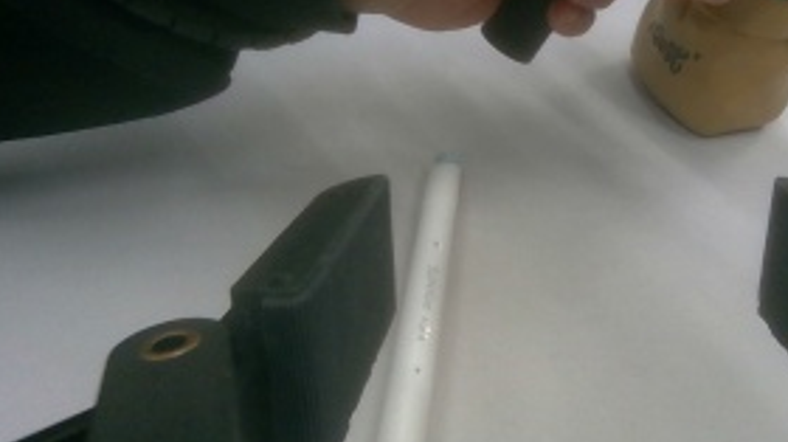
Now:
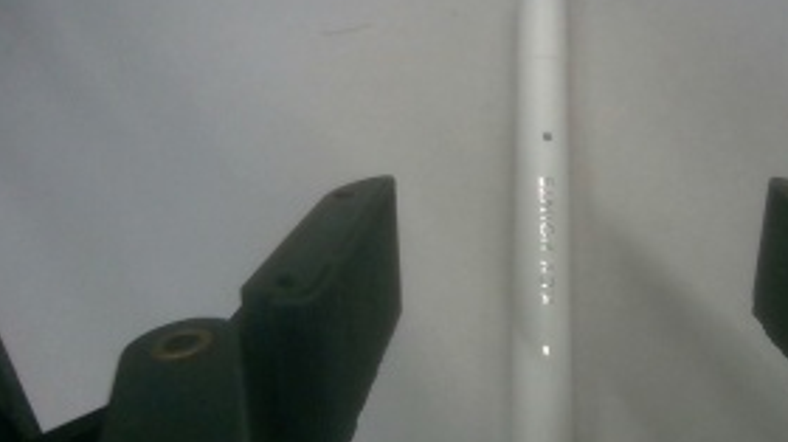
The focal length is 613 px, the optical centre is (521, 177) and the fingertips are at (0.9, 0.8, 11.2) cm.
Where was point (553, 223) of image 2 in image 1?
[432, 295]
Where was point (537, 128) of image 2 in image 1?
[429, 238]
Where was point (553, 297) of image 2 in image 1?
[426, 336]
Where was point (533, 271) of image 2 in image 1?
[414, 320]
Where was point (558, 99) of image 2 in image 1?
[447, 225]
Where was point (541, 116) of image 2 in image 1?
[434, 232]
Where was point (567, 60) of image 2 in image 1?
[456, 206]
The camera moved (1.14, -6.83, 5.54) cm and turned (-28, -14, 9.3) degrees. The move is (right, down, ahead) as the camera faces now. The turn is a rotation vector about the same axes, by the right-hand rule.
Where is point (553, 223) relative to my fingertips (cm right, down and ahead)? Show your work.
Same point in image 1: (432, 295)
Lens distortion: small
Corrected for the turn = (432, 295) rotated by (28, 14, -9.3) degrees = (580, -11)
Disparity in y = -11 - 223 = -234 px
Pixels from centre = -11 - 177 = -188 px
Depth = (focal length * move down - pixels from centre * move ahead) / disparity = (613 * (-6.83) - (-188) * 5.54) / (-234) = (-4186.79 - (-1041.52)) / (-234) = -3145.27 / (-234) = 13.4 cm
Right of the camera = (x - centre x) * depth / focal length = (553 - 521) * 13.4 / 613 = 0.7 cm
Down from the camera = (y - centre y) * depth / focal length = (223 - 177) * 13.4 / 613 = 1.0 cm
From the fingertips = (right, down, depth) - fingertips = (0.7, 1.0, 13.4) - (0.9, 0.8, 11.2) = (-0.2, 0.2, 2.2) cm
Between the fingers? no
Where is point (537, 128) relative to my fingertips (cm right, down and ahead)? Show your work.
Same point in image 1: (429, 238)
Lens distortion: small
Corrected for the turn = (429, 238) rotated by (28, 14, -9.3) degrees = (567, -72)
Disparity in y = -72 - 128 = -200 px
Pixels from centre = -72 - 177 = -249 px
Depth = (focal length * move down - pixels from centre * move ahead) / disparity = (613 * (-6.83) - (-249) * 5.54) / (-200) = (-4186.79 - (-1379.46)) / (-200) = -2807.33 / (-200) = 14.0 cm
Right of the camera = (x - centre x) * depth / focal length = (537 - 521) * 14.0 / 613 = 0.4 cm
Down from the camera = (y - centre y) * depth / focal length = (128 - 177) * 14.0 / 613 = -1.1 cm
From the fingertips = (right, down, depth) - fingertips = (0.4, -1.1, 14.0) - (0.9, 0.8, 11.2) = (-0.5, -1.9, 2.8) cm
Between the fingers? no
